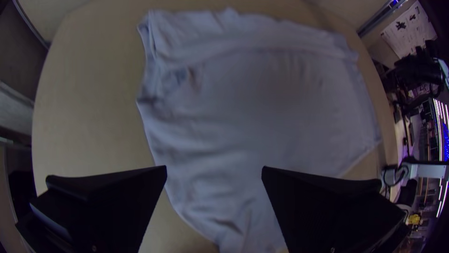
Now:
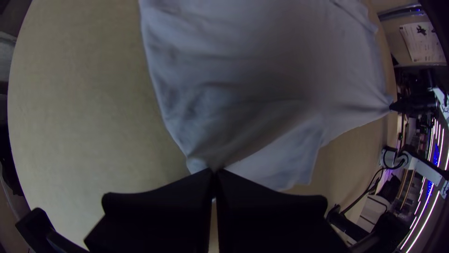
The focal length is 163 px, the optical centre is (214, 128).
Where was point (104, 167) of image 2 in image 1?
hidden
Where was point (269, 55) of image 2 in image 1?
[248, 138]
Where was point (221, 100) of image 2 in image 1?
[213, 183]
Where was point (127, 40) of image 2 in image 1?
[137, 141]
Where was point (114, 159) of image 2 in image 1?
hidden
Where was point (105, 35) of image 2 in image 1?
[118, 134]
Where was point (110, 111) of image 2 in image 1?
hidden
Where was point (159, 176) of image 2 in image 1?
[174, 237]
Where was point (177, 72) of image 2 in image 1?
[179, 166]
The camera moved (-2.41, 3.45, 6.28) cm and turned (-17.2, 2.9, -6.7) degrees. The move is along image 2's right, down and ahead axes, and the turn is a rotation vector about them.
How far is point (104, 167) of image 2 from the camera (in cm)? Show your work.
Match in image 1: hidden, so can't triangulate
Depth ≈ 13.9 cm
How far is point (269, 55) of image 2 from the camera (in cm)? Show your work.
Match in image 1: (248, 138)
Lens distortion: too large to triangulate
Depth ≈ 17.0 cm
